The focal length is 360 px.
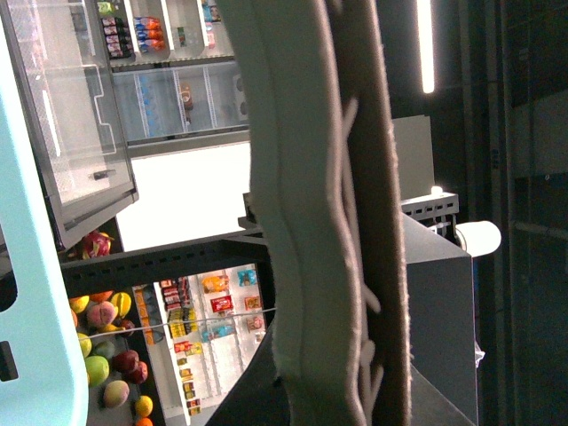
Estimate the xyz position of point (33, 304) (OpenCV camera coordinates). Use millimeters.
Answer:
(-138, 49, 193)

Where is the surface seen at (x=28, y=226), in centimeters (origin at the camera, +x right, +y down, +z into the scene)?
(-13.5, 0.5, 18.5)

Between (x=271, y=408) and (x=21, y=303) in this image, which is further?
(x=21, y=303)

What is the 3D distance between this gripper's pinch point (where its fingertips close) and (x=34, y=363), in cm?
19.0

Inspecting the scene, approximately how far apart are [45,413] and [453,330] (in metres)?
0.298

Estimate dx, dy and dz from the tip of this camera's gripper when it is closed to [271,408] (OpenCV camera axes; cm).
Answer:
(-1.1, 1.5, -3.5)

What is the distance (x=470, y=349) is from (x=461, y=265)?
0.077 m

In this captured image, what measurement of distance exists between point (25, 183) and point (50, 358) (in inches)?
3.94

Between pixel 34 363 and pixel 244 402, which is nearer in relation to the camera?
pixel 244 402

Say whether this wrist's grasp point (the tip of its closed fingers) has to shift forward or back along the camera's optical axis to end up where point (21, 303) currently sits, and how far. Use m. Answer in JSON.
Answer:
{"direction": "forward", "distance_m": 0.090}

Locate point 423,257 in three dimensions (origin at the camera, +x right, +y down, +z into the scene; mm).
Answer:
(117, 35, 295)

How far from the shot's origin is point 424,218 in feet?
2.446

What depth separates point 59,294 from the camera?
0.202 meters

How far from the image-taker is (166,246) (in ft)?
2.127

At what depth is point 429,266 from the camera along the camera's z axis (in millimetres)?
287

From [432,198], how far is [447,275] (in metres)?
0.497

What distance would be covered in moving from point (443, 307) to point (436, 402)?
0.851 feet

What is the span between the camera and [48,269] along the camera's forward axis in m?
0.194

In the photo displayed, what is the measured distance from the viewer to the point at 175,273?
650 millimetres

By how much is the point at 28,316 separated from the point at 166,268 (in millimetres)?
457

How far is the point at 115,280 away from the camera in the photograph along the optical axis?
62.7 centimetres

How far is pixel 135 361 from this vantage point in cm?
124.9

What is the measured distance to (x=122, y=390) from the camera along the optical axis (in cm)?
112.0
